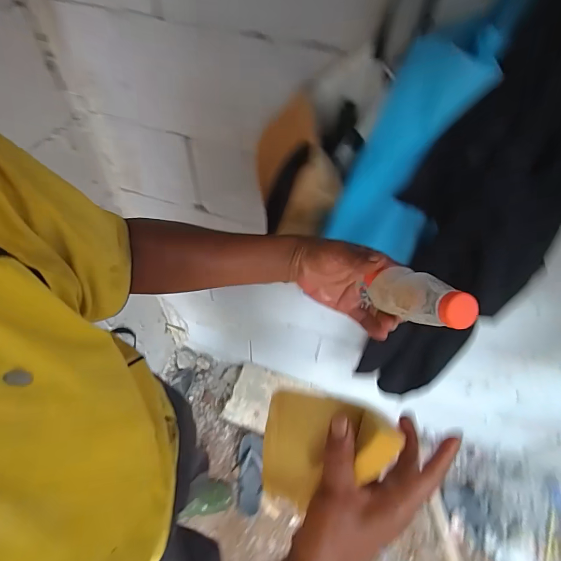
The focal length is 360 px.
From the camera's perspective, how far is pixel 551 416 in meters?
1.055

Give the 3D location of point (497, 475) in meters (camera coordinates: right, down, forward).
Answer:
(0.769, 0.693, 1.268)

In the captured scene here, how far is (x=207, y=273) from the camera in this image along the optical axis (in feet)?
1.443

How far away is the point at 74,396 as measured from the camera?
0.225 meters

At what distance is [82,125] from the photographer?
773 millimetres

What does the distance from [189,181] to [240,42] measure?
337 millimetres

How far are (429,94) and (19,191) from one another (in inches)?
15.73

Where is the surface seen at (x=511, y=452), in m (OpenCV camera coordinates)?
(0.842, 0.626, 1.301)

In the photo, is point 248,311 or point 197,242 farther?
point 248,311

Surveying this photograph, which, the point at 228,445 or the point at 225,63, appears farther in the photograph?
the point at 228,445

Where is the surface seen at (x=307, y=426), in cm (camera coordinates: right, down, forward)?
(2.7, 14.5, 35.3)

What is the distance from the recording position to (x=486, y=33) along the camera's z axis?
0.364 meters

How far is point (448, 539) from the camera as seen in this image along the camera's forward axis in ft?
3.754

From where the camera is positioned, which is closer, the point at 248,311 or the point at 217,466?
the point at 248,311

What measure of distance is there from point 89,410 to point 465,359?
973 mm

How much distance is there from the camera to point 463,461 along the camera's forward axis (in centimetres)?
129.6

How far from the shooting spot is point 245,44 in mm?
584

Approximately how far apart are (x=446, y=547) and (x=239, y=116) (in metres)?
1.378

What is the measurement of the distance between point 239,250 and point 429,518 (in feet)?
4.205

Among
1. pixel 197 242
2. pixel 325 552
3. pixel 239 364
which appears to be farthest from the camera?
pixel 239 364

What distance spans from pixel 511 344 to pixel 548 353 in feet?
0.272

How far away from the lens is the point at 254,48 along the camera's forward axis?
1.945ft

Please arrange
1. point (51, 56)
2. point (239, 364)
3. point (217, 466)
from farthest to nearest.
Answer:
1. point (239, 364)
2. point (217, 466)
3. point (51, 56)
